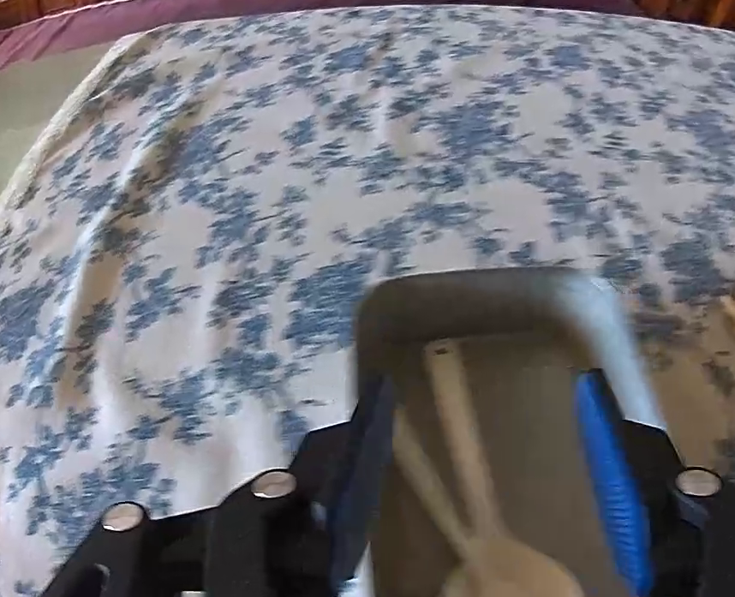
- Which is closer to where the photo was taken from, pixel (527,122) or pixel (571,492)?
- Pixel (571,492)
- Which is closer to where the photo was taken from, pixel (398,478) or pixel (46,366)?
- Pixel (398,478)
- Which is closer to where the photo was taken from, pixel (396,302) or pixel (618,77)?
- Pixel (396,302)
- Give the depth of pixel (570,480) relative to the camera.
- Approx. 22.4 centimetres
- I need the actual distance from pixel (398,478) to pixel (46,366), not the on-screen one.
- Approx. 22.6 centimetres
- If I drew a straight line from pixel (618,77) to pixel (527,122), how long would it be?
- Approx. 15.0 centimetres
